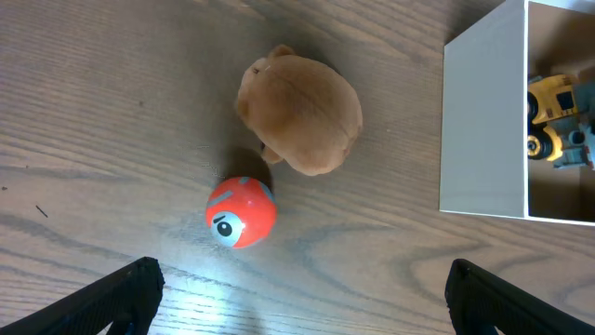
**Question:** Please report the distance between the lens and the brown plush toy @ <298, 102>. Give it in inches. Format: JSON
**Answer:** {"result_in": 8.8}

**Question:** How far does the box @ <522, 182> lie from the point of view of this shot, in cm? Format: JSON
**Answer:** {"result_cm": 22.2}

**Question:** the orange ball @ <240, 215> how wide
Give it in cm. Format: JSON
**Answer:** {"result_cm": 5.5}

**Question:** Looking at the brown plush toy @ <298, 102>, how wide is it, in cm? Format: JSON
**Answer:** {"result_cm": 10.2}

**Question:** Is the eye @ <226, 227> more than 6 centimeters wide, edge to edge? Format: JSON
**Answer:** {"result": false}

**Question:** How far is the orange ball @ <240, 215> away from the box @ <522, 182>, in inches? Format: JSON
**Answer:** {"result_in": 8.3}

